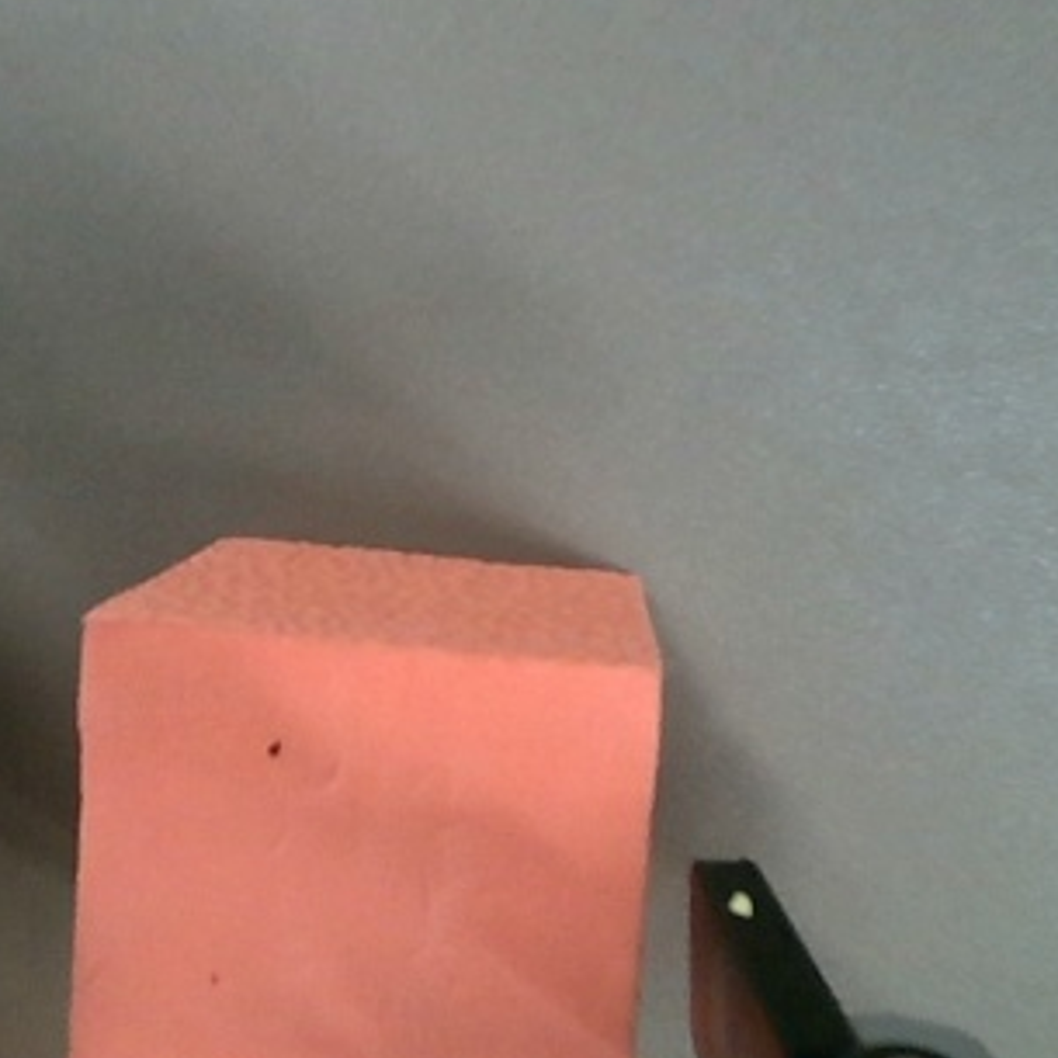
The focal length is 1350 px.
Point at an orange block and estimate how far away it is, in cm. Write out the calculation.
Location: (372, 761)
Endpoints: (80, 868), (641, 903)
Span in the image = √((641 - 80)² + (903 - 868)²) = 562 px
Physical span ≈ 5.4 cm
Distance from the camera = focal length × physical span / span in the image = 1350 × 5.4 / 562 = 13.0 cm
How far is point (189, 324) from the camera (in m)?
0.19
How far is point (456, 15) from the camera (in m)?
0.19
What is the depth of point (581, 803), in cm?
12.5
